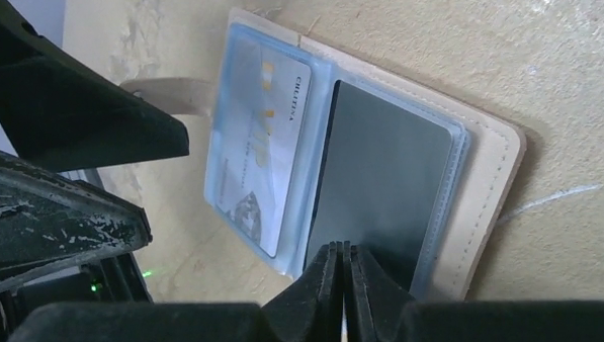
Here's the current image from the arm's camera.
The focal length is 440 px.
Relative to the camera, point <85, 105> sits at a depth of 203 mm.
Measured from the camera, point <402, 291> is 92 mm away.
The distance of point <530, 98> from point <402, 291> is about 62 mm.
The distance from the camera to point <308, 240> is 182 mm.
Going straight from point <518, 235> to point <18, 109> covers 206 mm.
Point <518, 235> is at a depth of 117 mm.
